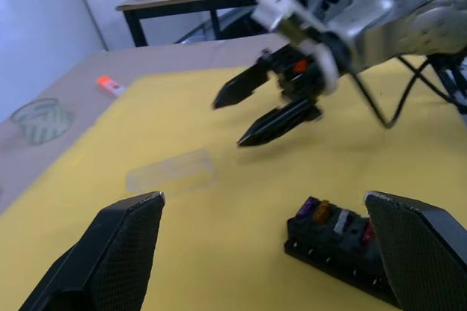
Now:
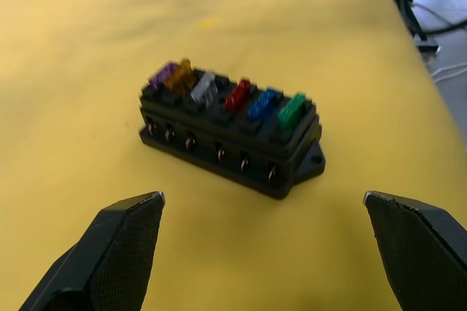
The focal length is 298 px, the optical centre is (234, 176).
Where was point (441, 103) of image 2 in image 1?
out of view
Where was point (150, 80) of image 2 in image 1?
[295, 210]
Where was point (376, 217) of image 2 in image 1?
on the gripper
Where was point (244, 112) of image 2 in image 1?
[372, 241]
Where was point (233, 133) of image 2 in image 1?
[366, 258]
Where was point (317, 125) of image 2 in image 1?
hidden
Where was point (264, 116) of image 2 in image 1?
hidden
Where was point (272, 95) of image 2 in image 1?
hidden
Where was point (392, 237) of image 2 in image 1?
on the gripper
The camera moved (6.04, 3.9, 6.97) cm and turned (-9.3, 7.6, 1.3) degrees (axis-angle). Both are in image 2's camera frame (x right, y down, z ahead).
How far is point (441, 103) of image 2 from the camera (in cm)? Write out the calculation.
Same point in image 1: out of view, so can't triangulate
Depth by eye ≈ 17.6 cm
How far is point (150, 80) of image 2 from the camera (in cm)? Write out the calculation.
Same point in image 1: (295, 210)
Lens distortion: small
Corrected for the turn = (295, 210) rotated by (9.3, -7.6, -1.3) degrees = (255, 160)
Disparity in x = 255 − 150 = 105 px
Pixels from centre = 255 − 234 = 21 px
Depth = (focal length × move right − pixels from centre × move ahead) ÷ disparity = (298 × 6.04 − 21 × 6.97) ÷ 105 = (1799.92 − 146.37) ÷ 105 = 1653.55 ÷ 105 = 15.7 cm
